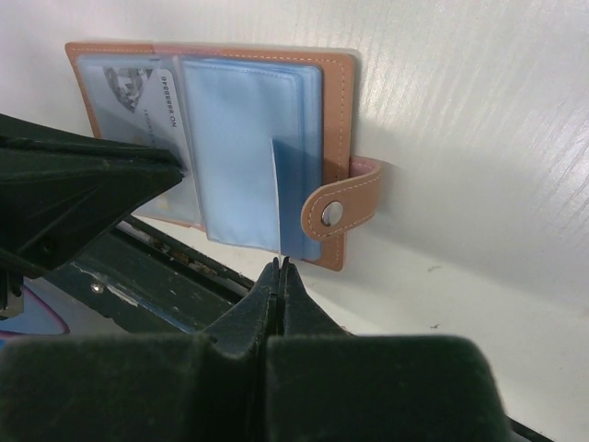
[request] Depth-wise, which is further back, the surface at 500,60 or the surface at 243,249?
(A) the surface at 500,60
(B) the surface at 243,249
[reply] (B)
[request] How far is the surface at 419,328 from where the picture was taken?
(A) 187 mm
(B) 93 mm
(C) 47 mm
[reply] (A)
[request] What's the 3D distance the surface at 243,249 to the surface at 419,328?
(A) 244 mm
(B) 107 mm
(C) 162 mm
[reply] (B)
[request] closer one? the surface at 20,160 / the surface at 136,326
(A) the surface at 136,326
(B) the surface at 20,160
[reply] (B)
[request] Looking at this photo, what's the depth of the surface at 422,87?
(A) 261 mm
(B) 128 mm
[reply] (B)
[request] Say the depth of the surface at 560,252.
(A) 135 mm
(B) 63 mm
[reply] (A)
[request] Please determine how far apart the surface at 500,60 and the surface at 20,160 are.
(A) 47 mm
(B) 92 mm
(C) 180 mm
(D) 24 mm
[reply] (C)
